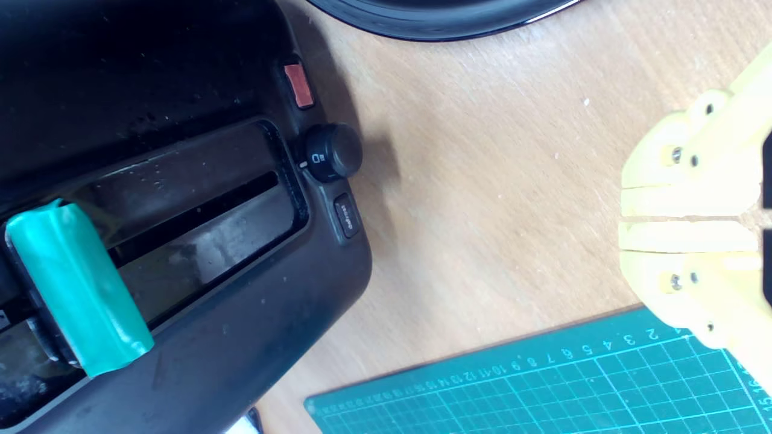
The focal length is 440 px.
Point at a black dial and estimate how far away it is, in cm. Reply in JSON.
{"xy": [332, 152], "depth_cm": 26.1}
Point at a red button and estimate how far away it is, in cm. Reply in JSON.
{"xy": [298, 84], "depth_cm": 27.7}
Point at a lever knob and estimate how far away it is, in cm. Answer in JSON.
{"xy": [79, 284], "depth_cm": 14.3}
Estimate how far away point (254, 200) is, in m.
0.235
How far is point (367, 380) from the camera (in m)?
0.432
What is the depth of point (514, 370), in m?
0.334
